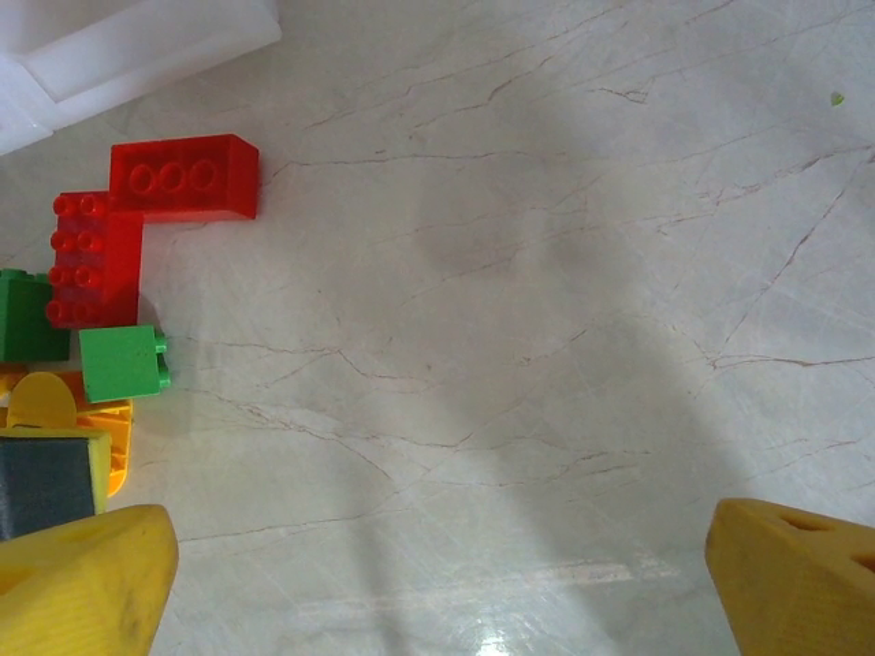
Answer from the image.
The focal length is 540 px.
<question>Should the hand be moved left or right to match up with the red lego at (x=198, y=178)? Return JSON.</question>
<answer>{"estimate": "left"}</answer>
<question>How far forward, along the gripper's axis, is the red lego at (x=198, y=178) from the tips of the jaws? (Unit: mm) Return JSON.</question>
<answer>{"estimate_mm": 163}</answer>
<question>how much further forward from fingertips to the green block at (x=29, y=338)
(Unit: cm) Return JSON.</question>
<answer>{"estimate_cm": 15}</answer>
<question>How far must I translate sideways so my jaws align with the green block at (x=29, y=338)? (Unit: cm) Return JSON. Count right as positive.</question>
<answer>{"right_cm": -19}</answer>
